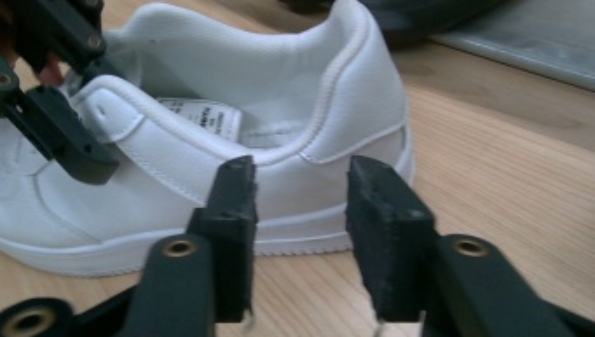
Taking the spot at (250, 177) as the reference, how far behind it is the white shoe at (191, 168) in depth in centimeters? Roughly 4.8 centimetres.
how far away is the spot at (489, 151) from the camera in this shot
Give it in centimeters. It's 20.8 centimetres away.
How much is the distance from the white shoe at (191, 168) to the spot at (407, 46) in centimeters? ~19.5 centimetres
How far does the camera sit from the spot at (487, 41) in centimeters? That's 24.7 centimetres.
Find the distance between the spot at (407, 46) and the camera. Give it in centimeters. Depth: 27.0 centimetres.
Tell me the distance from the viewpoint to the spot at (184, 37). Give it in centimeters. It's about 17.4 centimetres away.
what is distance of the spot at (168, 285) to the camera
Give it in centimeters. Roughly 6.0 centimetres.
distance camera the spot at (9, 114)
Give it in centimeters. I'd estimate 12.8 centimetres.
